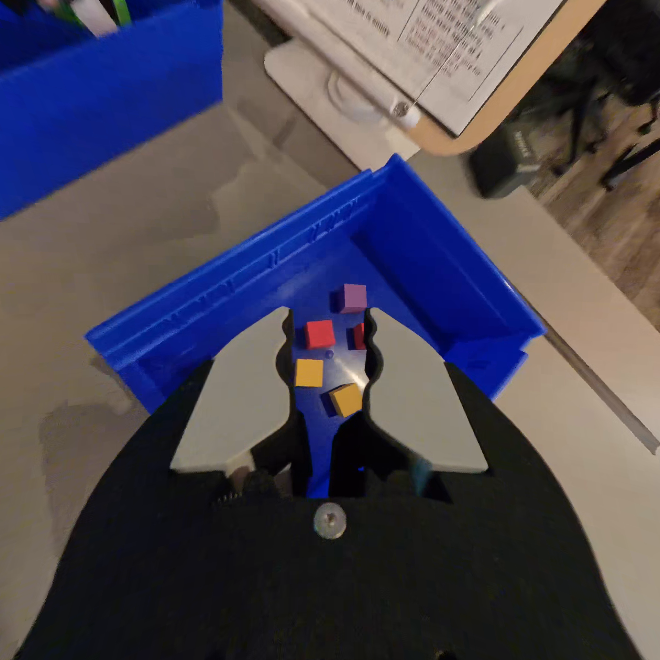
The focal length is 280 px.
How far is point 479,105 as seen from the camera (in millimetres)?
244

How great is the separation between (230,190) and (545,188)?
1.89 m

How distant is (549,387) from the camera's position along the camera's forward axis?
0.36 m

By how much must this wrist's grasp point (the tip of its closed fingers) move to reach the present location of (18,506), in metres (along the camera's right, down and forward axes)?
(-0.240, 0.144, 0.069)

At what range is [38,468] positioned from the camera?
0.22 m

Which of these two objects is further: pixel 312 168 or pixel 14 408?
pixel 312 168

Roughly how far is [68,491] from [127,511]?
0.26m

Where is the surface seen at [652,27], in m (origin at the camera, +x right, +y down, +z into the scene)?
(1.313, -1.232, 1.128)

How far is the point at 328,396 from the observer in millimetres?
288

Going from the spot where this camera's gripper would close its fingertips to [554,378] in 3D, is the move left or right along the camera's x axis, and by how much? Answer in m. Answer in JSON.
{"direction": "right", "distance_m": 0.297}

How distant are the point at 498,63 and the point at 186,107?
12.17 inches

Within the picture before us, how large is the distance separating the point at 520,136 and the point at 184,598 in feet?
1.70

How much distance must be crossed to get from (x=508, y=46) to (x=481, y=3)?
38 mm

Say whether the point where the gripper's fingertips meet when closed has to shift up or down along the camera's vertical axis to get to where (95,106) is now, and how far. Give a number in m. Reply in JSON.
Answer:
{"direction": "up", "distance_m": 0.183}

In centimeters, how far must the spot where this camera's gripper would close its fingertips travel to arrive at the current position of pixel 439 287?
20.2

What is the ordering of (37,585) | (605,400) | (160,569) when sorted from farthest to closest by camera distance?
(605,400)
(37,585)
(160,569)

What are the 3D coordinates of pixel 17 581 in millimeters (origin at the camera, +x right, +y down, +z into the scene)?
(-230, 185, 204)

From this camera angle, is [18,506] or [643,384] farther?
[643,384]

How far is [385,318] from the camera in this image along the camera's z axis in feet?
0.39

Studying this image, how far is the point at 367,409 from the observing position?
76mm

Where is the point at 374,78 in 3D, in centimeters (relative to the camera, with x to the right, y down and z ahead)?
(3.9, -22.4, 24.7)

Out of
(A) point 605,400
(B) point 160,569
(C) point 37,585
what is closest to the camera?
(B) point 160,569

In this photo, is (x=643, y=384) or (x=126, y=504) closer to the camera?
(x=126, y=504)

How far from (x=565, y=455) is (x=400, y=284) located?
29.3cm

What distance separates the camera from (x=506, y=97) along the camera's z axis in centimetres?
23.6

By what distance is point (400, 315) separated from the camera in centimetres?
33.1

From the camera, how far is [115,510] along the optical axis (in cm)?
5.4
